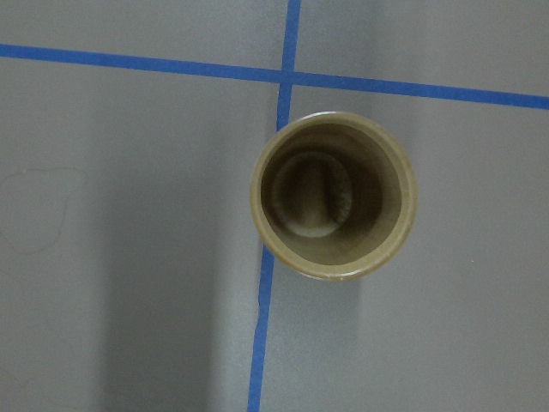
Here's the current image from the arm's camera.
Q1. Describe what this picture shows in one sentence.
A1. A tan cup is seen from above on a grey surface marked with two crossing blue lines.

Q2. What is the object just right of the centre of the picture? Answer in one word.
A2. Cup

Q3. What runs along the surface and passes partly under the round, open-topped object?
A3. A blue line

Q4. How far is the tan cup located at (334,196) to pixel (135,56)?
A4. About 19.5 cm.

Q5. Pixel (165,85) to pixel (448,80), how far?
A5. Estimated: 22.6 cm.

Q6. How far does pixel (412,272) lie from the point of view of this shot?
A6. It's 32.5 cm away.

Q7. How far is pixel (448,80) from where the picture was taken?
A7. I'd estimate 31.7 cm.

